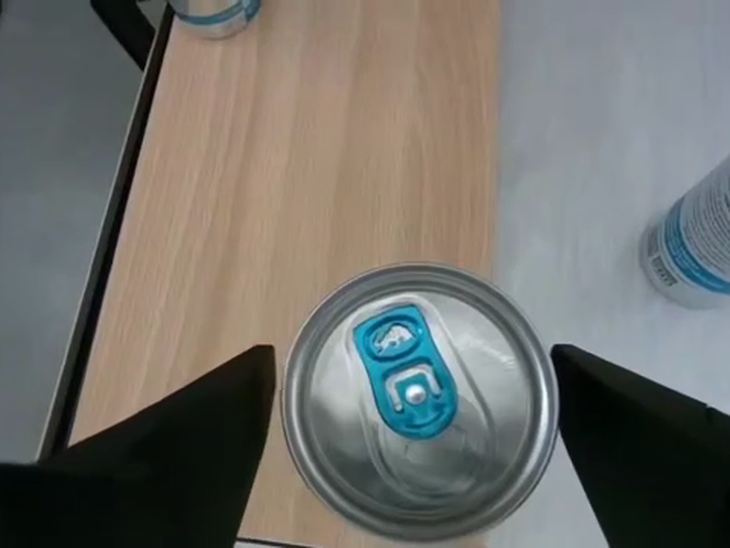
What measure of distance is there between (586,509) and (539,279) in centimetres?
11.8

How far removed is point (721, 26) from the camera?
0.998 ft

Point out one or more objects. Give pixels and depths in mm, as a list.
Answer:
- shelf [326, 168]: 254 mm
- upright can [420, 404]: 91 mm

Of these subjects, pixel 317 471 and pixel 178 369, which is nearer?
pixel 317 471

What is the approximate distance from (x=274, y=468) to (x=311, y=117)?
17.6 centimetres

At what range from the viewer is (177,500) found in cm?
6.4

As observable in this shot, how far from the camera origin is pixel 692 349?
10.00 inches

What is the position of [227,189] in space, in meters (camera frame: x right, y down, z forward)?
(-0.072, -0.044, 0.256)

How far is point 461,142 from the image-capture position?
250 millimetres

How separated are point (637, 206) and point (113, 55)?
1.595 metres

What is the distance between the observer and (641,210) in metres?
0.278

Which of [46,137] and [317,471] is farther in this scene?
[46,137]

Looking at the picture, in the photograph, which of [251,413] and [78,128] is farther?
[78,128]

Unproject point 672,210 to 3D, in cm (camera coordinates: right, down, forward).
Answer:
(15.0, -3.1, 23.9)

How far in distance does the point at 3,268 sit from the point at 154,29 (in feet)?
4.042

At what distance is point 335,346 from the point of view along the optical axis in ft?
0.321

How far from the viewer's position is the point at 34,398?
1.173 metres

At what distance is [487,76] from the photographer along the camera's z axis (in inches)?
10.22
